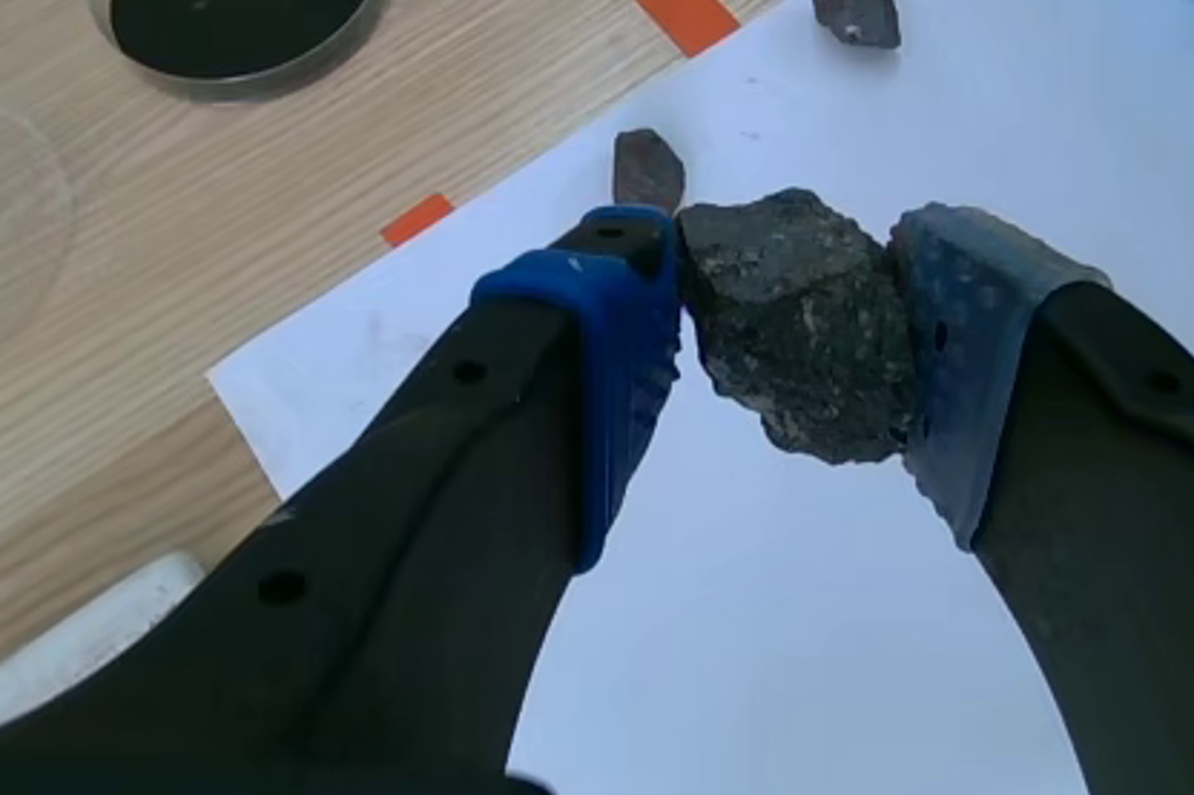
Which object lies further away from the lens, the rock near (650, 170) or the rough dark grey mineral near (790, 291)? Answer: rock
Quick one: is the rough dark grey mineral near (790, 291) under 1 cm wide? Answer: no
